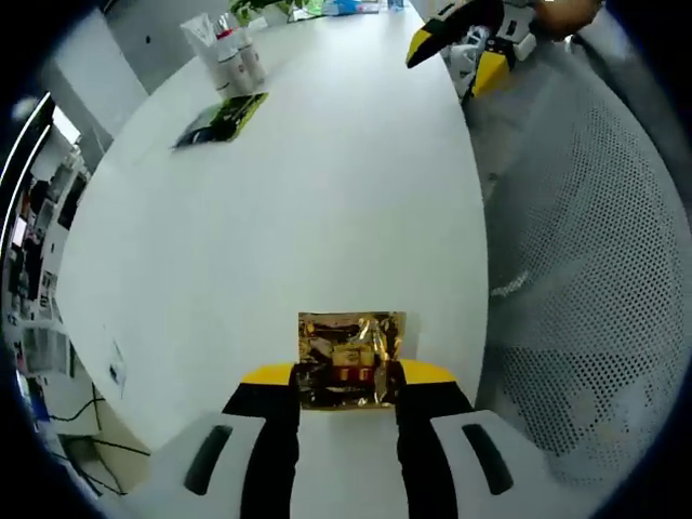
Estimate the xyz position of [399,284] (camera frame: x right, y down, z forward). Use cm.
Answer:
(3.6, 1.8, 16.3)

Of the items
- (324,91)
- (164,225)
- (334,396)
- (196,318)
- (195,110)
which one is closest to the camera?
(334,396)

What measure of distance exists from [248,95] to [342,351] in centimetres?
38.9

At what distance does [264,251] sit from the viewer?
18.3 cm

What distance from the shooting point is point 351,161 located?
0.205 m

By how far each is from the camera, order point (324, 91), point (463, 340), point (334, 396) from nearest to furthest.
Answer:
point (334, 396) < point (463, 340) < point (324, 91)

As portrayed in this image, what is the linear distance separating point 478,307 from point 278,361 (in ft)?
0.509

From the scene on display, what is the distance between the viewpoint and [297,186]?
0.660 feet

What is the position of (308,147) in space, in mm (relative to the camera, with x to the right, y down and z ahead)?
(-43, -117, 217)

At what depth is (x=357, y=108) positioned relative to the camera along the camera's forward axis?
0.768ft

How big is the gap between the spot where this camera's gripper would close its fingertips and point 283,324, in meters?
0.060

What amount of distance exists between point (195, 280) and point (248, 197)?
0.097 meters

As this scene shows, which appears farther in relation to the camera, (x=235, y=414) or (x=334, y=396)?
(x=334, y=396)

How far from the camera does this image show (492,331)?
151 mm

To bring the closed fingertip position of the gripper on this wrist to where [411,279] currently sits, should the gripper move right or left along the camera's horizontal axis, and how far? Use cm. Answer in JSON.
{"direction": "right", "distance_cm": 4.7}

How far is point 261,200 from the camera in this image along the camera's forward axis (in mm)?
201

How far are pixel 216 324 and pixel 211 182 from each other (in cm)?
16.2

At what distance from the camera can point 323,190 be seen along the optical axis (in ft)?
0.643

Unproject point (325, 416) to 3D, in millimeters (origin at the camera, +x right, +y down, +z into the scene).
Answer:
(-17, 113, 137)

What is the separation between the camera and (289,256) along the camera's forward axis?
0.588ft

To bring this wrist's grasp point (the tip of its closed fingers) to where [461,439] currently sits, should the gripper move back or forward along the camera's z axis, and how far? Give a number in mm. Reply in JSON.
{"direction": "back", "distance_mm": 79}

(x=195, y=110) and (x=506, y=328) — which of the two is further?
(x=195, y=110)

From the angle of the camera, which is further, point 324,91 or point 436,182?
point 324,91

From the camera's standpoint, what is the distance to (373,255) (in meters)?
0.172

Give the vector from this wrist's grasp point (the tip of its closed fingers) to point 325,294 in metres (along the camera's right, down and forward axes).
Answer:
(-0.015, -0.025, 0.042)

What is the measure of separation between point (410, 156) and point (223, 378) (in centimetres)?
26.3

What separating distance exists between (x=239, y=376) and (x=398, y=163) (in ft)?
0.762
